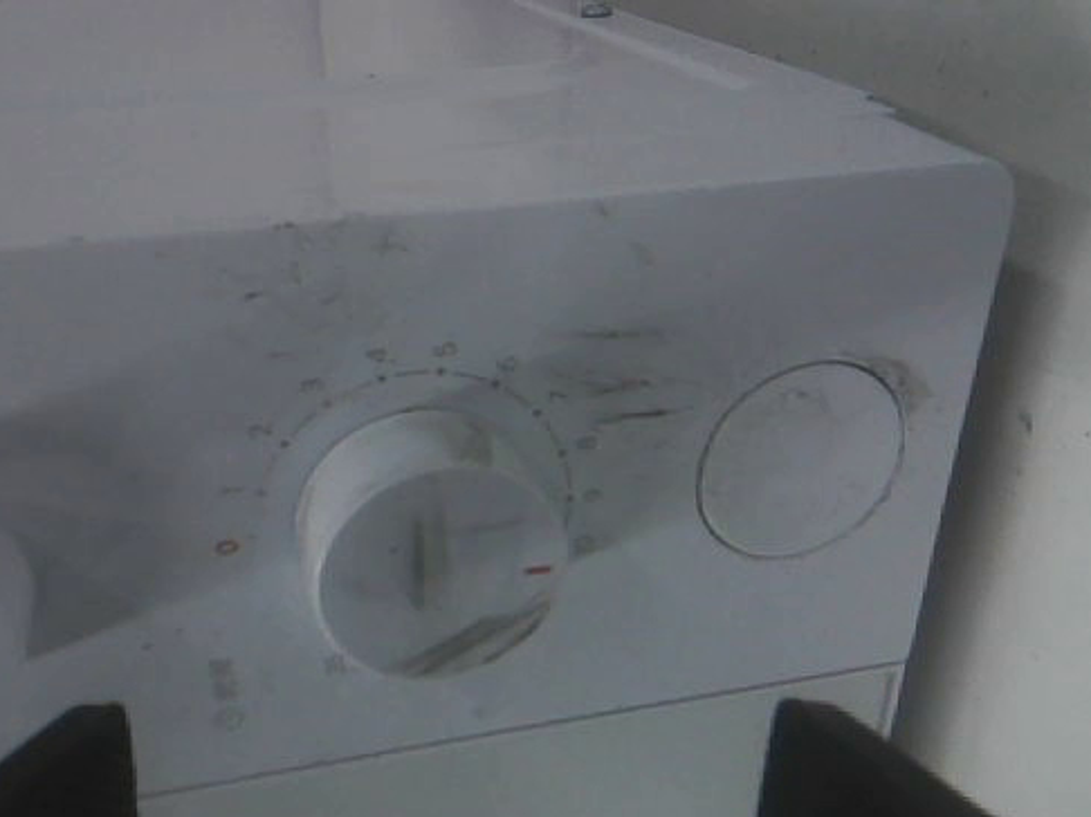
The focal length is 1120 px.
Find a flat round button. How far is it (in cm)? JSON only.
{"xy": [800, 461], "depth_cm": 18.0}
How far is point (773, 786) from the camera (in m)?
0.116
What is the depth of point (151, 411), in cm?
15.1
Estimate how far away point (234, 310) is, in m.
0.147
